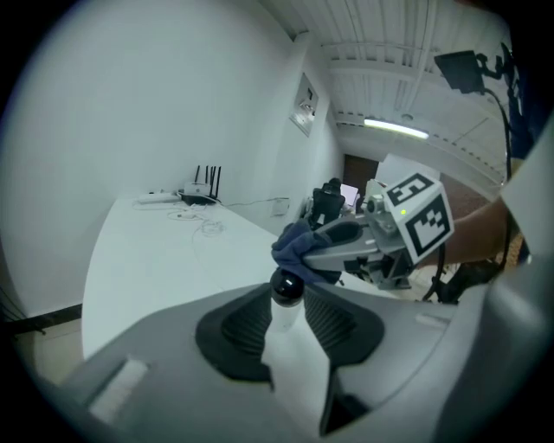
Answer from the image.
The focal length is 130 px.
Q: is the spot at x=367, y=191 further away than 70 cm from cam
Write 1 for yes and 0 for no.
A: 1
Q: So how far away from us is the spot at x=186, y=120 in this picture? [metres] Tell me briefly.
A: From the viewpoint of this photo, the spot at x=186, y=120 is 0.591 m away.
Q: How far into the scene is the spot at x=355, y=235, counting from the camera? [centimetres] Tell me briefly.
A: The estimated depth of the spot at x=355, y=235 from the camera is 18.0 cm.
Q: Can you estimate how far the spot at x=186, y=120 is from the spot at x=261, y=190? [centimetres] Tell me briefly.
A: A string stretched from the spot at x=261, y=190 to the spot at x=186, y=120 would measure 81.9 cm.
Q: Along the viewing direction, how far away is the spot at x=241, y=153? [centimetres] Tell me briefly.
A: The depth of the spot at x=241, y=153 is 102.8 cm.
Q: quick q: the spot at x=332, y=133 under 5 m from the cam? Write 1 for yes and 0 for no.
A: 1
